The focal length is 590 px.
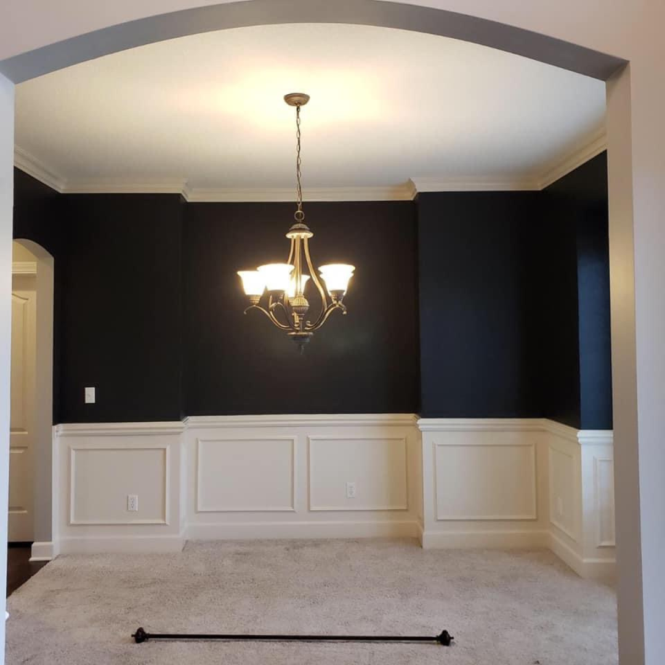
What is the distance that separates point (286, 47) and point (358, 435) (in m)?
2.94

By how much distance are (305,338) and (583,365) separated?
1825mm

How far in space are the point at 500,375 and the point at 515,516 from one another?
1.02 m

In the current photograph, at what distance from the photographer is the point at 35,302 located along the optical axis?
4.81 m

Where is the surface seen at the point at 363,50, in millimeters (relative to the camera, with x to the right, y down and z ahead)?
(123, -1120, 2355)

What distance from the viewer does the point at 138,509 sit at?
427 cm

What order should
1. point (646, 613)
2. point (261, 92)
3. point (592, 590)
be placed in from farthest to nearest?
point (592, 590) > point (261, 92) > point (646, 613)

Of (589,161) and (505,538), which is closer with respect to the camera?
(589,161)

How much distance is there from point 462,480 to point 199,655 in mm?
2254

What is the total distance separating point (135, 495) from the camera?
4281mm

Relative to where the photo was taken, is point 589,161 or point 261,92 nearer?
point 261,92

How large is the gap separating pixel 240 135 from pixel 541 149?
6.05 feet

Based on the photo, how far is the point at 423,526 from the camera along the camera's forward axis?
169 inches

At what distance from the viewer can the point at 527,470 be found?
14.2 ft

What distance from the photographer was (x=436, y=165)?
403cm

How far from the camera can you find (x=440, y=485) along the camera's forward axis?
432 cm

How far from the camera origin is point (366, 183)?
14.5ft

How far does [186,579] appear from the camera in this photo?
12.1ft

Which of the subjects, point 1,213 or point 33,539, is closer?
point 1,213

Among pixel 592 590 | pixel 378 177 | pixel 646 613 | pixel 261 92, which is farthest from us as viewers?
pixel 378 177

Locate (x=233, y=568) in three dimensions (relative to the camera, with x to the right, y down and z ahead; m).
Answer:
(-0.65, 1.54, 3.89)

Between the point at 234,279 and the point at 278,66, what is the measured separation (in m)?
2.23

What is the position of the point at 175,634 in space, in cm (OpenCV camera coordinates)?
(-78, 150, 295)
